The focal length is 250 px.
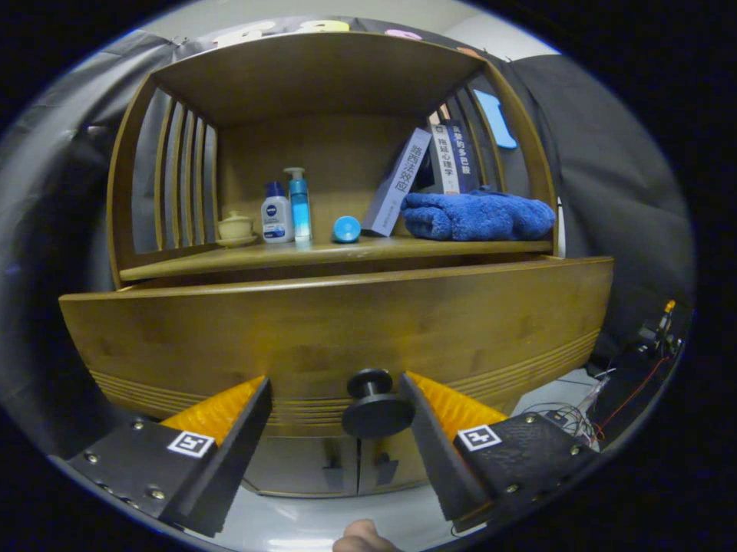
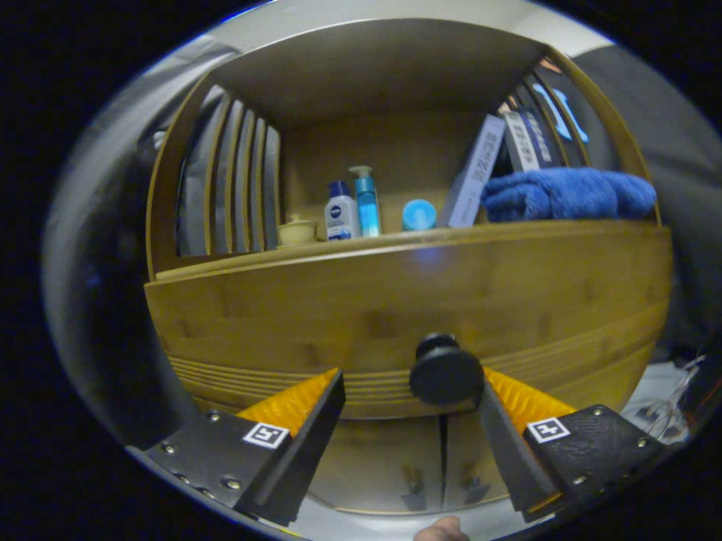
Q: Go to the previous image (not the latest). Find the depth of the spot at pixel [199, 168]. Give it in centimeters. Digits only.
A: 37.9
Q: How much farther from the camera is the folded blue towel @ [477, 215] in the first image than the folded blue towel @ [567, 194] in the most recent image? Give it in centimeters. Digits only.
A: 11.0
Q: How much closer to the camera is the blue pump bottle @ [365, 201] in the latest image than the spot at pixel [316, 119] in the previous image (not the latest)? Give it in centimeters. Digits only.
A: 6.6
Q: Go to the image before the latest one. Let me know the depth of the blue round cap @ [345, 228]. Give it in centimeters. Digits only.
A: 27.9
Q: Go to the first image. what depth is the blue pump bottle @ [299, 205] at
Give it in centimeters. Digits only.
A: 46.9
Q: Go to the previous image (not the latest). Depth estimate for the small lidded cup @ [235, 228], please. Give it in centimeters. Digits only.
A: 42.5
